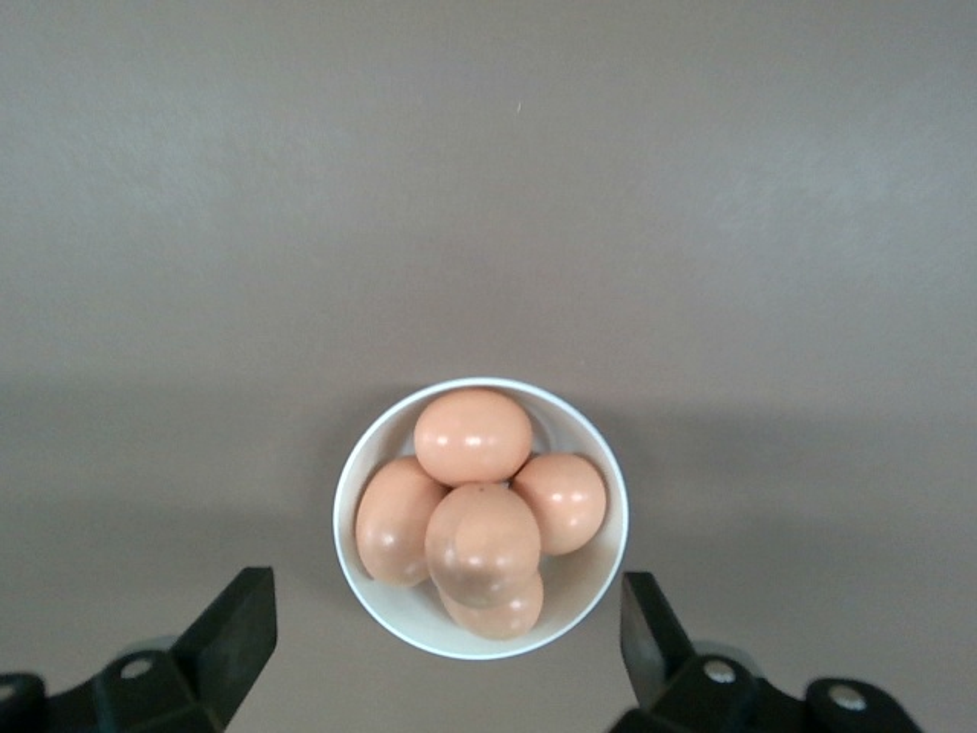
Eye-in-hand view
Query: Gripper fingertips to the egg at column 473, row 434, straight line: more than 0.1 m?
a: No
b: Yes
Result: a
Query: What is the camera-frame offset (left/right, up/down, forward/back) of the white bowl at column 577, row 576 relative to the egg at column 473, row 434?
a: right: 0.04 m, up: 0.06 m and forward: 0.02 m
b: left: 0.04 m, down: 0.06 m and forward: 0.02 m
c: right: 0.04 m, down: 0.06 m and forward: 0.02 m
d: left: 0.04 m, up: 0.06 m and forward: 0.02 m
Result: c
